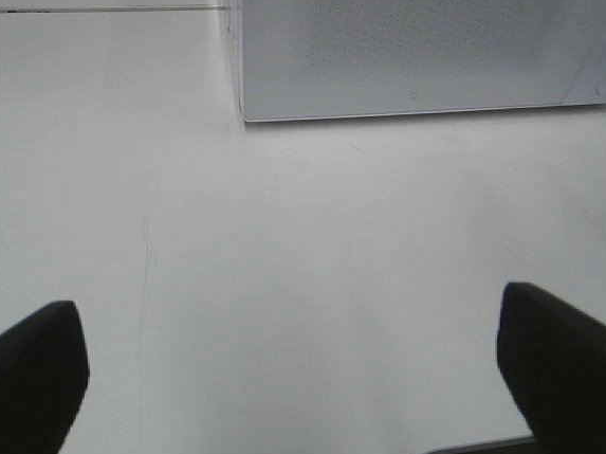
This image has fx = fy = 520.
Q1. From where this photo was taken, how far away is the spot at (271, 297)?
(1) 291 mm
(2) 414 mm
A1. 2

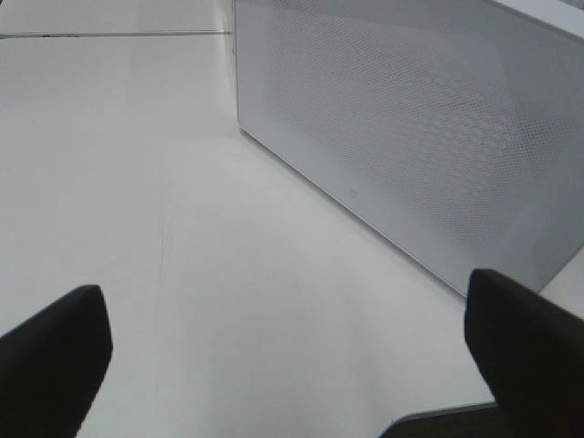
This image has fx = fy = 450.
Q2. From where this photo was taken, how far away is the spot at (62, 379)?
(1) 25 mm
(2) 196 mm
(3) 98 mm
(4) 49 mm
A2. 3

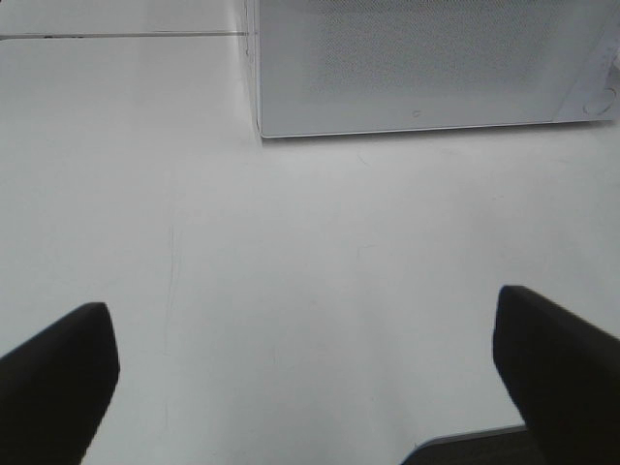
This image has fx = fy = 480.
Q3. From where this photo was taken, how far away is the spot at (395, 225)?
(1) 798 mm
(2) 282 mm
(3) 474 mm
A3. 3

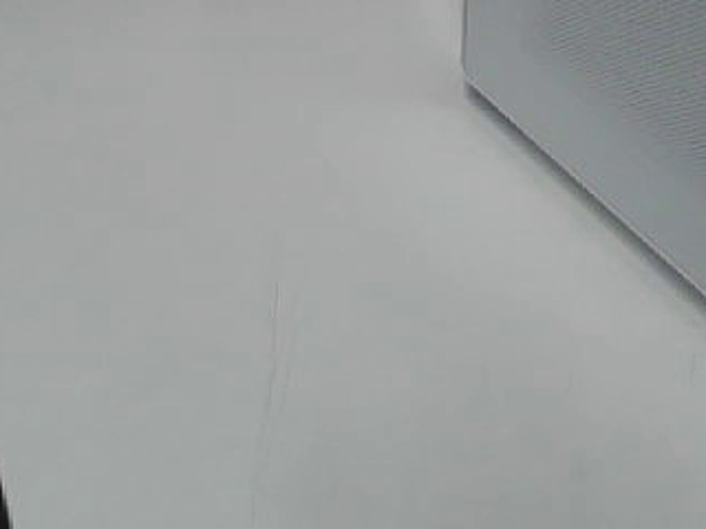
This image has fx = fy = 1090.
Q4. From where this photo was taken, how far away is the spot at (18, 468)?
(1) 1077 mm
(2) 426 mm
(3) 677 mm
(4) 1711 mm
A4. 2

